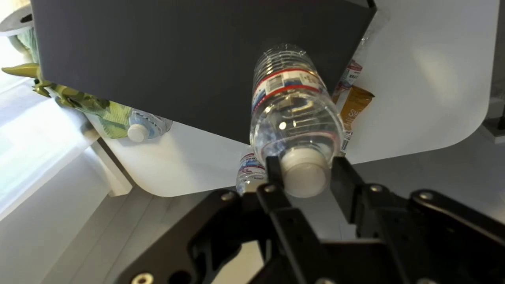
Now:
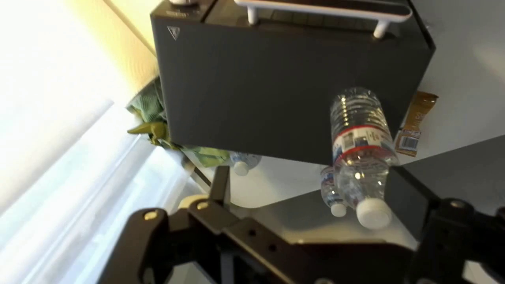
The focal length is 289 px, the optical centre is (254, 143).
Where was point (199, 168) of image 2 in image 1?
[105, 139]
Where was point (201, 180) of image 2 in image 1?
[104, 154]
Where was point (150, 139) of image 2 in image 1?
[34, 85]
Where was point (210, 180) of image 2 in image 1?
[118, 156]
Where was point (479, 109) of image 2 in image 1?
[411, 117]
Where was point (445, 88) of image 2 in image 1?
[381, 87]
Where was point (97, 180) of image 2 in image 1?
out of view
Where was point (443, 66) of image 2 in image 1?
[383, 62]
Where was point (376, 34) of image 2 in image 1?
out of view
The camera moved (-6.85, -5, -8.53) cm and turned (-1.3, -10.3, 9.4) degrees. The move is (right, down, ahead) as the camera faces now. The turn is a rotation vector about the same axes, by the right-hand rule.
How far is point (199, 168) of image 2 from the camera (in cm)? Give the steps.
Same point in image 1: (105, 139)
Lens distortion: small
With the camera's turn undone = (105, 139) rotated by (1.3, 10.3, -9.4) degrees = (166, 152)
Disparity in x = 166 - 199 = -33 px
Pixels from centre = 166 - 254 = -88 px
Depth = (focal length × move right - pixels from centre × move ahead) / disparity = (289 × (-6.85) - (-88) × (-8.53)) / (-33) = (-1979.65 - 750.64) / (-33) = -2730.29 / (-33) = 82.7 cm
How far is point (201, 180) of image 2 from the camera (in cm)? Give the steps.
Same point in image 1: (104, 154)
Lens distortion: small
With the camera's turn undone = (104, 154) rotated by (1.3, 10.3, -9.4) degrees = (168, 165)
Disparity in x = 168 - 201 = -33 px
Pixels from centre = 168 - 254 = -86 px
Depth = (focal length × move right - pixels from centre × move ahead) / disparity = (289 × (-6.85) - (-86) × (-8.53)) / (-33) = (-1979.65 - 733.58) / (-33) = -2713.23 / (-33) = 82.2 cm
